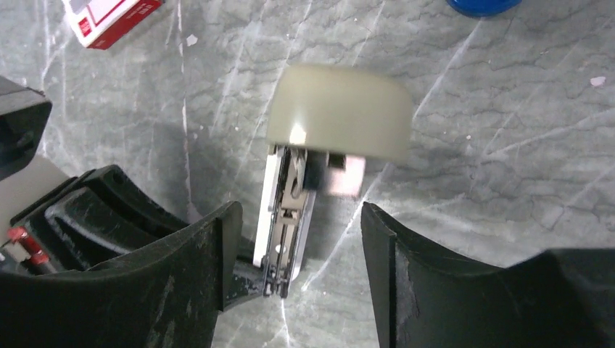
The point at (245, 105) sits one hundred eighty-nine millimetres from the camera.
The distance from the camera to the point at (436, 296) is sixty-three millimetres.
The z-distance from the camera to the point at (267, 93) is one hundred eighty millimetres.
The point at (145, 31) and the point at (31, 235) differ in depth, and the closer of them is the point at (31, 235).
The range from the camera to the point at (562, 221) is one hundred thirty-six millimetres.
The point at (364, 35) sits one hundred forty-nine millimetres from the camera.
